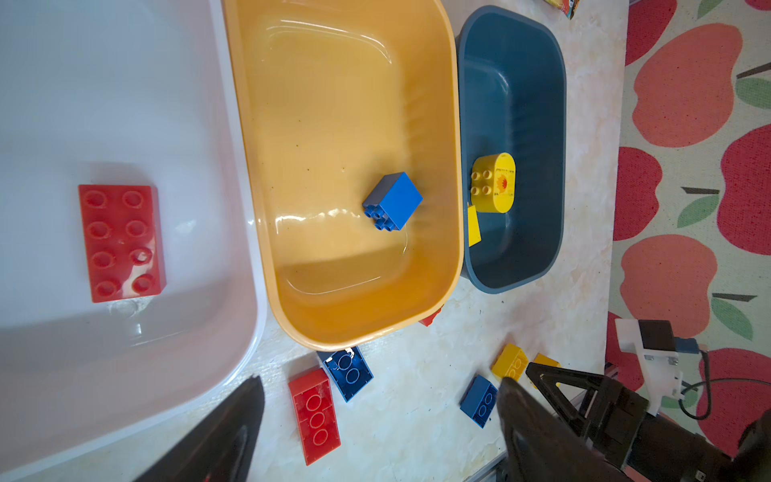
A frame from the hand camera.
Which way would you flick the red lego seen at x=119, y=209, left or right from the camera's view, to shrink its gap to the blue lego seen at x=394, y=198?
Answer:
Right.
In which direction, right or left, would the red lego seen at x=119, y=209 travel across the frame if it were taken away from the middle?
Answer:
Left.
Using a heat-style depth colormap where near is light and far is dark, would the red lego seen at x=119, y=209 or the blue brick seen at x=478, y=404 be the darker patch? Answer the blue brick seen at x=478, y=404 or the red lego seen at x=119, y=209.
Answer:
The blue brick.
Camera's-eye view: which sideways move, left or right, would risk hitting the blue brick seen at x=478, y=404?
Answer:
Right.
